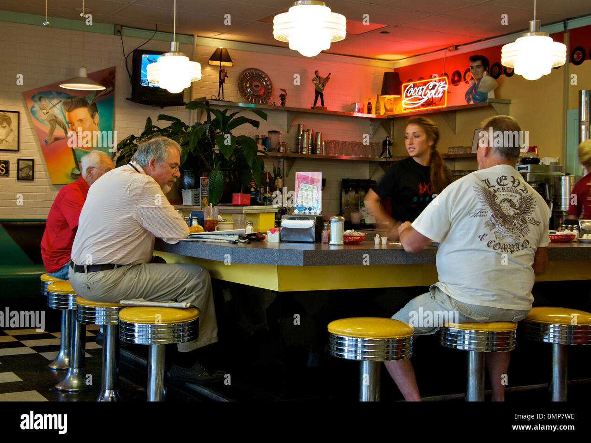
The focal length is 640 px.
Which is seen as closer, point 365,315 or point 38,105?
point 365,315

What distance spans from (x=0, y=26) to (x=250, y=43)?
3027 mm

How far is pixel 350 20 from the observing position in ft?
23.9

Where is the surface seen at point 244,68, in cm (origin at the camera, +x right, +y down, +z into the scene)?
(-68, -205, 854)

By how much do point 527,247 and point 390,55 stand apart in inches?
263

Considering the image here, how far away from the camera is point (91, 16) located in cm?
743

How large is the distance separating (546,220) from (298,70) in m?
6.25

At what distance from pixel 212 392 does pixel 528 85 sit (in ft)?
18.4

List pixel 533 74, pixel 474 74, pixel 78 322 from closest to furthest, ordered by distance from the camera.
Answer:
pixel 78 322 < pixel 533 74 < pixel 474 74

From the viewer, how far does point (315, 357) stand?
3273 millimetres

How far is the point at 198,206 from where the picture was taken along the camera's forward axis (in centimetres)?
617

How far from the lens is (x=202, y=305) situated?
3.57m

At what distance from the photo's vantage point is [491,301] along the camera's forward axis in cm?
289

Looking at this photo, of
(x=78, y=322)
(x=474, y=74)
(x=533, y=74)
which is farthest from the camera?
(x=474, y=74)

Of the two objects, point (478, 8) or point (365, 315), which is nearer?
point (365, 315)

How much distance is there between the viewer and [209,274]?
3.64 meters

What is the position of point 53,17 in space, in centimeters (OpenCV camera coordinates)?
(-285, -240, 752)

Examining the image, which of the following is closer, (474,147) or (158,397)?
(158,397)

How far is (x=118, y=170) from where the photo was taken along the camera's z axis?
3.70 meters

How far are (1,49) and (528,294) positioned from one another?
21.6 feet

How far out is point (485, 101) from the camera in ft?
25.3

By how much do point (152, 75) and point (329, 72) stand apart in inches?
172

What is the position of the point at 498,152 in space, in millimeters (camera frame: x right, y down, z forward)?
(980, -333, 3083)
